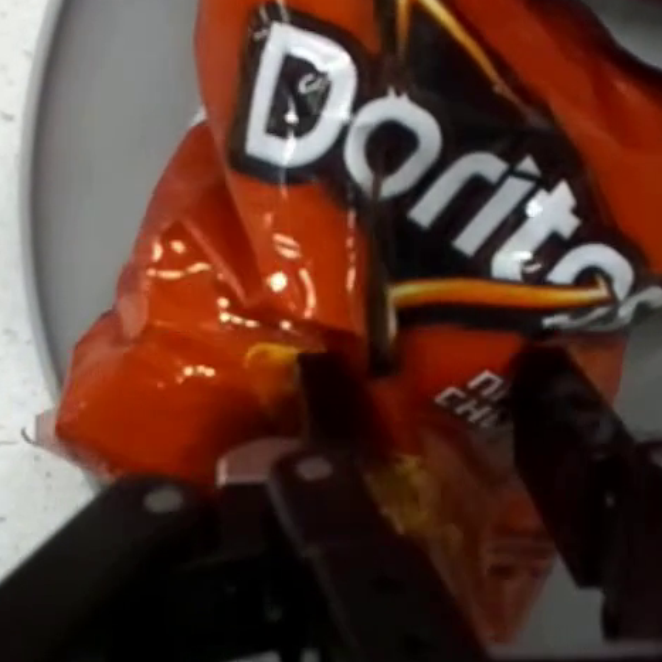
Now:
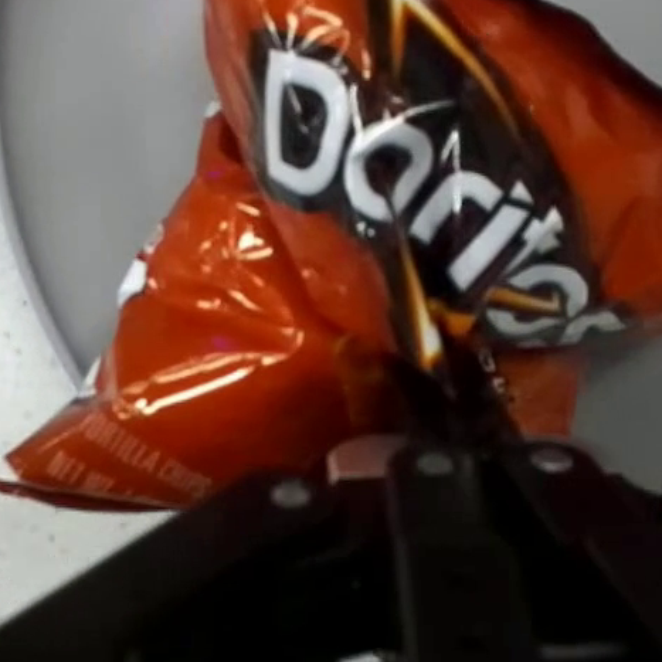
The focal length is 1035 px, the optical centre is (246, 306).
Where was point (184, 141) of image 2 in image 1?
hidden
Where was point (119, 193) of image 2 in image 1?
hidden
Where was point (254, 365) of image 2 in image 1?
hidden
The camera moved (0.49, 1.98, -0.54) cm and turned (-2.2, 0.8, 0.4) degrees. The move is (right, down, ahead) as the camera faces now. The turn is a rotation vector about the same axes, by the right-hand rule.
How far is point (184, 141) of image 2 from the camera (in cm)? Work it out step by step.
Same point in image 1: hidden, so can't triangulate
Depth by eye ~ 22.9 cm
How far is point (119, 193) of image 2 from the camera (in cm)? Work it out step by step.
Same point in image 1: hidden, so can't triangulate
Depth by eye ~ 23.2 cm
